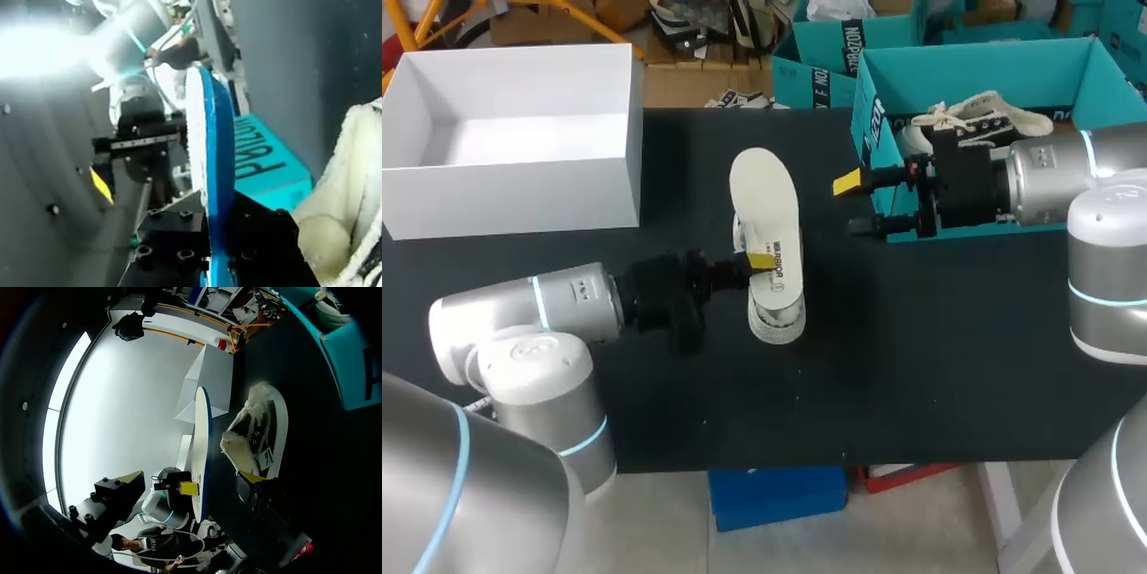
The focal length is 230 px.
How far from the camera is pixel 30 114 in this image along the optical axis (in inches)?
97.01

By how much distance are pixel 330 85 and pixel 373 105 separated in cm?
11.8

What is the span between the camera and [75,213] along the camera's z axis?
10.126 feet

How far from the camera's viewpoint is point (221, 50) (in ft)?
3.923

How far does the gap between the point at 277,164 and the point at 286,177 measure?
0.045 meters

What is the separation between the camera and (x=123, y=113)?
314 millimetres

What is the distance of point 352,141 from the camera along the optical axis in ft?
0.423

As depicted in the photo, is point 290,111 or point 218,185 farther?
point 290,111

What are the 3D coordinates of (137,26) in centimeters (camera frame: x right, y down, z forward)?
(-9.9, -19.7, 35.1)

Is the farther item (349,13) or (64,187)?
(64,187)

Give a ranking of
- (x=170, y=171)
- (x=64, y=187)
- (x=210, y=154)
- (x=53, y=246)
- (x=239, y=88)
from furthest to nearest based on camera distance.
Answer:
1. (x=64, y=187)
2. (x=53, y=246)
3. (x=239, y=88)
4. (x=170, y=171)
5. (x=210, y=154)

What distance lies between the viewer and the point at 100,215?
3682 millimetres

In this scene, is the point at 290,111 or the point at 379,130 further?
the point at 290,111

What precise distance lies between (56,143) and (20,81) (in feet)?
3.402

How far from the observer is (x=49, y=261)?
2295 millimetres

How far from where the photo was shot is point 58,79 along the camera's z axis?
306.2 centimetres

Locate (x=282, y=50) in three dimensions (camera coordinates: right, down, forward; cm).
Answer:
(14.2, -14.3, 31.4)

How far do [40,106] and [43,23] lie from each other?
48.81 inches

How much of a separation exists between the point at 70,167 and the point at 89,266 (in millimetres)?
1511

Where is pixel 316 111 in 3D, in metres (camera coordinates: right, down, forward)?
(0.162, -0.038, 0.263)

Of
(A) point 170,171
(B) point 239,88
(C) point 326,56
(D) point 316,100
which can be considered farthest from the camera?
(B) point 239,88

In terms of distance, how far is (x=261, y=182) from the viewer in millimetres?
363

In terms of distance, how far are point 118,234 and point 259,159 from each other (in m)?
3.579
